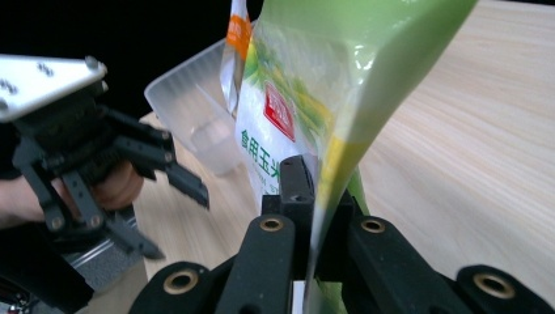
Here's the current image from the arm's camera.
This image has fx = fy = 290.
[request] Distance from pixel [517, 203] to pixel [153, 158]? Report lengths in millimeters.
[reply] Roughly 288 mm.
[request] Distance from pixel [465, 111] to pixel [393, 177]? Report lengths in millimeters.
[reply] Roughly 114 mm.
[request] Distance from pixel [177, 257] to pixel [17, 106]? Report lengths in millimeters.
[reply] Roughly 190 mm.
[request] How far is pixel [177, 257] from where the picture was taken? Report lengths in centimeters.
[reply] Roughly 29.3 cm.
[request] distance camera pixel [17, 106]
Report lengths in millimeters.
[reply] Roughly 166 mm.
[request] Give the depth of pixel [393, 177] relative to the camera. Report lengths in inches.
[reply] Roughly 10.9 in.
